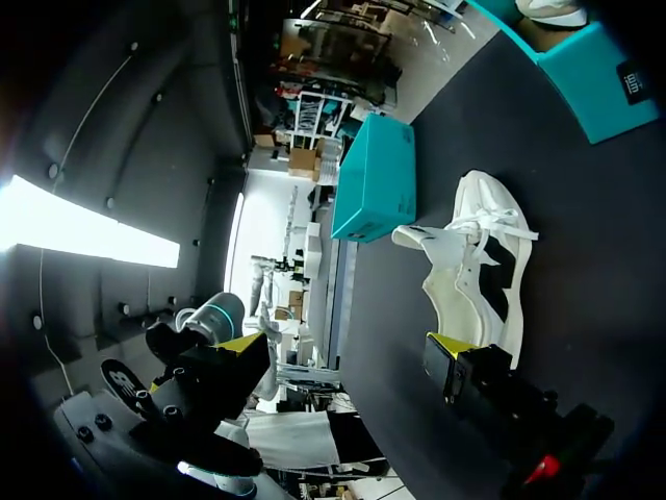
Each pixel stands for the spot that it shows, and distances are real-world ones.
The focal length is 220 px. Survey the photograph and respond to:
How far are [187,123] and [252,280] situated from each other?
326.1cm

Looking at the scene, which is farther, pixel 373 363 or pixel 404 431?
pixel 373 363

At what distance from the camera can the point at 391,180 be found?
494 mm

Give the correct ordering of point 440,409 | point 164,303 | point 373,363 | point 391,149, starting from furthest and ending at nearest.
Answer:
1. point 164,303
2. point 373,363
3. point 391,149
4. point 440,409

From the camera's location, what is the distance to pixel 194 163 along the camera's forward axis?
3.155m

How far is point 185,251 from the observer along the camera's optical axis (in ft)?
11.632

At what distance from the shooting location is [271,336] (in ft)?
5.419

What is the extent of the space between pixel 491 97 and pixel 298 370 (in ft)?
8.054

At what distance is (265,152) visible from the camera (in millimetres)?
4576

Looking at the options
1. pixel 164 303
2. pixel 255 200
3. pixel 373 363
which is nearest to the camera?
pixel 373 363

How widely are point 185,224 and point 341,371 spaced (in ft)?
13.657

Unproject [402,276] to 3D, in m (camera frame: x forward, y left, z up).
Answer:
(0.541, -0.138, -0.051)

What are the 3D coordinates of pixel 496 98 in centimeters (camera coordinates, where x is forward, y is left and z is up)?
(23.6, -25.9, 27.4)

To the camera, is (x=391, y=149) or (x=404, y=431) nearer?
(x=404, y=431)

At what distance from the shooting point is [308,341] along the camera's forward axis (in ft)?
13.158

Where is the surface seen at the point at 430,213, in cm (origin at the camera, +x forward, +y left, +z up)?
(44.9, -18.1, 9.5)

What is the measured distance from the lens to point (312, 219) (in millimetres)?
4448

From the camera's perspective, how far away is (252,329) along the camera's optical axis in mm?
1518

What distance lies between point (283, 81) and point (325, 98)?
2.285ft

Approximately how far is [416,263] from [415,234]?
299 millimetres

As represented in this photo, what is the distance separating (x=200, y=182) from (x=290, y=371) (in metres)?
4.018

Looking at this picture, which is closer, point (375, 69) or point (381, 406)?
point (381, 406)

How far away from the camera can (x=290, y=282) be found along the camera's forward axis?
4.240 meters
